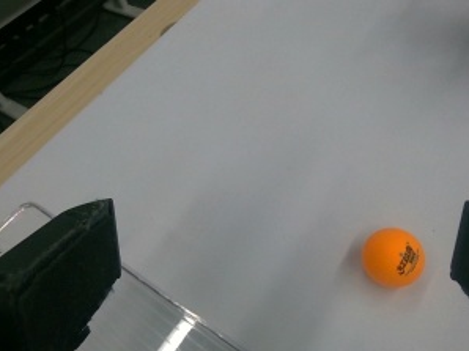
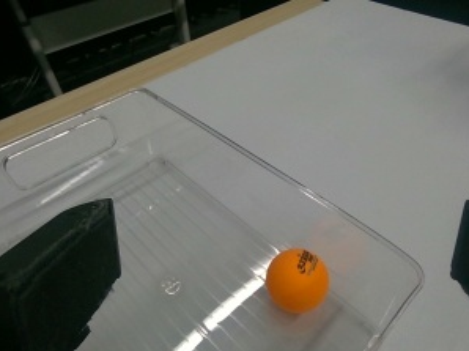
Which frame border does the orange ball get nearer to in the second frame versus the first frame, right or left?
left
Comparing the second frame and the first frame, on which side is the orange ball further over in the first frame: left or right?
right
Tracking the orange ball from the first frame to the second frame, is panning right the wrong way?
yes
